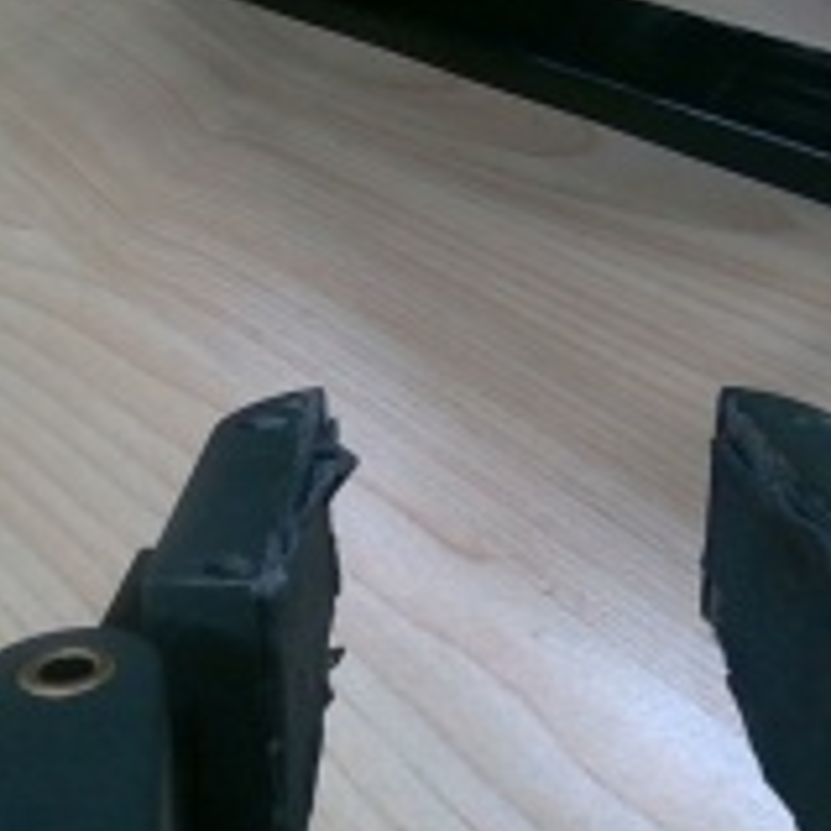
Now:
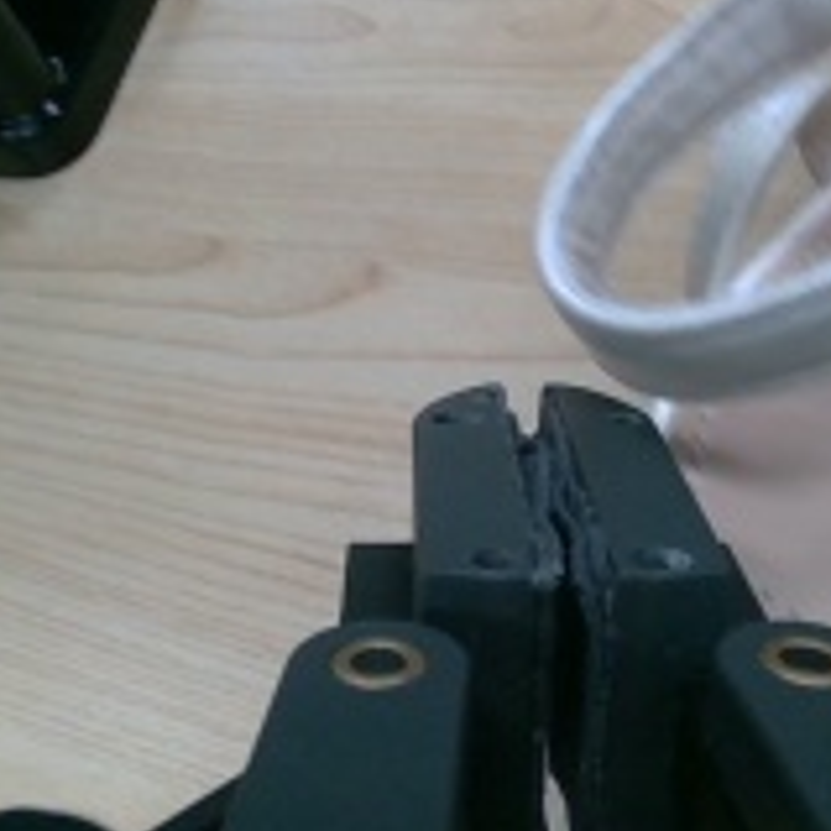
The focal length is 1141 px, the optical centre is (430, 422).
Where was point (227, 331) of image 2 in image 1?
out of view
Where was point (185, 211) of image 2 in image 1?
out of view
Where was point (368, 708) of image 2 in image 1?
on the gripper
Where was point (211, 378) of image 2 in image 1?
out of view
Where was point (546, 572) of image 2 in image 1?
on the gripper
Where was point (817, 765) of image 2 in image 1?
on the gripper
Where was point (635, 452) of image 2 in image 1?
on the gripper
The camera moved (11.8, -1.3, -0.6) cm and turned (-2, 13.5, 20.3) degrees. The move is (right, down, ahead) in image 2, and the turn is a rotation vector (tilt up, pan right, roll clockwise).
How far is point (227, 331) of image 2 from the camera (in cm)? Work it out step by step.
In image 1: out of view, so can't triangulate
Depth by eye ≈ 20.9 cm
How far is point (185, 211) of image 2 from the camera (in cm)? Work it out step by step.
In image 1: out of view, so can't triangulate
Depth by eye ≈ 22.4 cm
